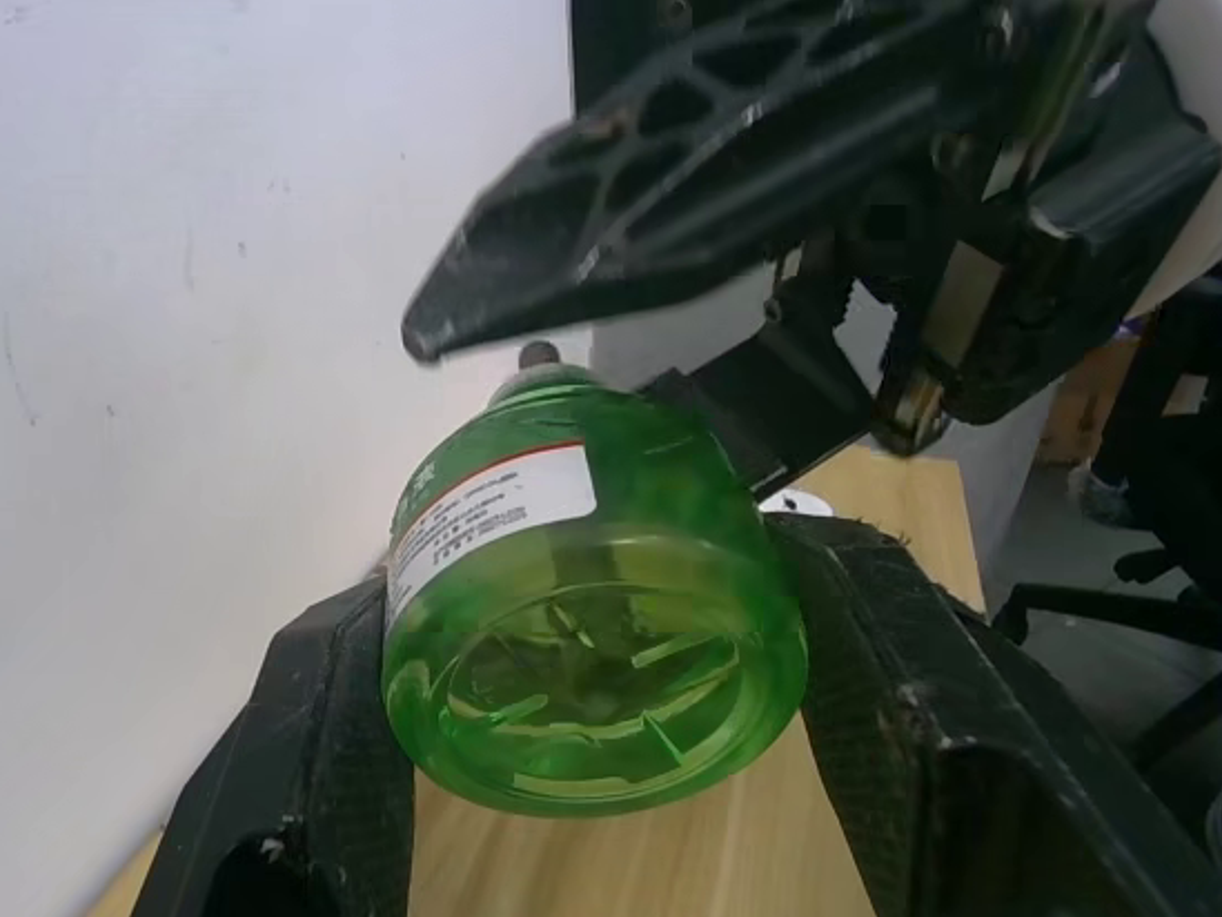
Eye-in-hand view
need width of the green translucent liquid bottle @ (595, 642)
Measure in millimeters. Around 37 millimeters
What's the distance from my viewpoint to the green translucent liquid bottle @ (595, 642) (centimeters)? Around 8.4 centimeters
